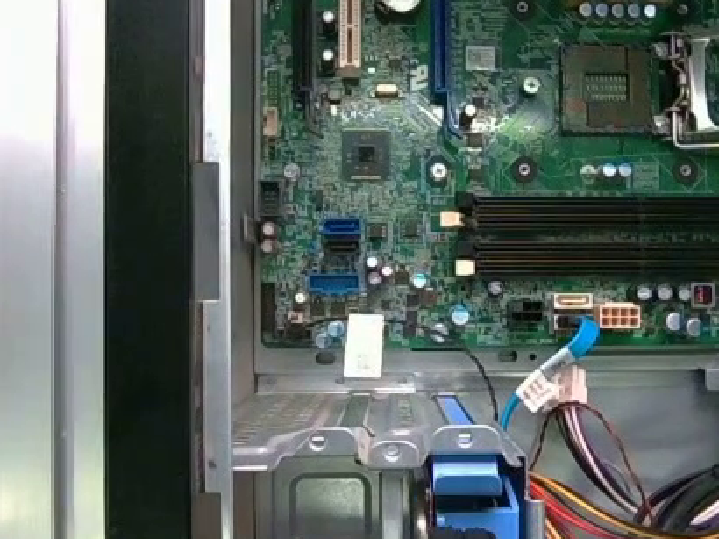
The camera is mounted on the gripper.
**Need depth of the disk at (476, 490) from the camera. Give it in inches. Roughly is fine.**
7 inches

**Calculate the distance from the green motherboard at (558, 90) to the spot at pixel (158, 373). Give it in inches. Roughly is fine.**
9 inches

**What's the additional depth of the spot at pixel (404, 50) compared with the spot at pixel (158, 373) in inches? Roughly is fine.**
6 inches

